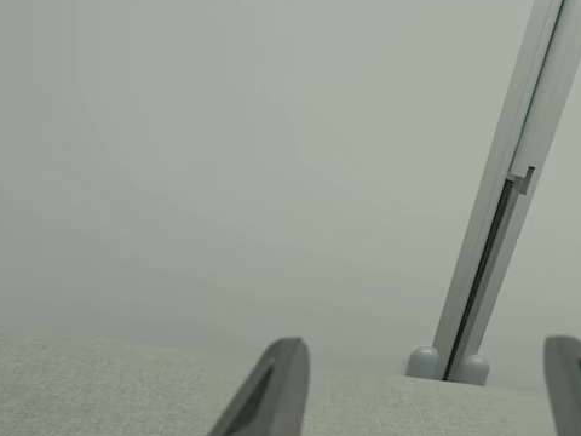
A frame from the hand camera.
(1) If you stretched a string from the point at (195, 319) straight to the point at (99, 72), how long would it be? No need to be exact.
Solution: They're about 294 millimetres apart.
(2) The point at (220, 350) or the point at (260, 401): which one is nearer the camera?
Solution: It looks like the point at (260, 401) is nearer.
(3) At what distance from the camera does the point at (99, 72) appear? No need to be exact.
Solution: Looks like 702 millimetres.
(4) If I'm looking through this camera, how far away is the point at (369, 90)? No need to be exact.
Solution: Around 690 millimetres.
